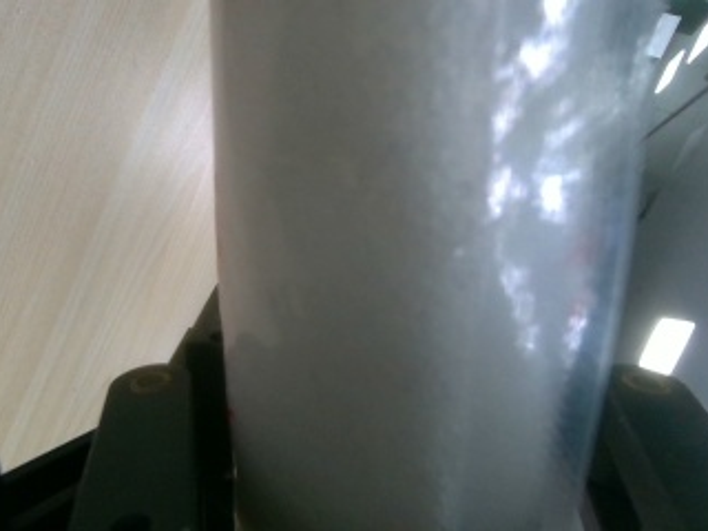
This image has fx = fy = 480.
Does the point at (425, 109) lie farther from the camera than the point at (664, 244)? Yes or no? No.
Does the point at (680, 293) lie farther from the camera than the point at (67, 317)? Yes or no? Yes.
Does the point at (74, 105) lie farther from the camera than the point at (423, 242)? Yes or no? Yes.
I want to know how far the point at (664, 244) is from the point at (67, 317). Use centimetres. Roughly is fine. Roughly 191 centimetres.
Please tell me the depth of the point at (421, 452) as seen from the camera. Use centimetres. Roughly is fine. Roughly 6 centimetres.
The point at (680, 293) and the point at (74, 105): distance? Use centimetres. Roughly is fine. Roughly 185 centimetres.
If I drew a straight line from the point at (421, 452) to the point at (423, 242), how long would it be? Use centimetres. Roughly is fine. Roughly 3 centimetres.
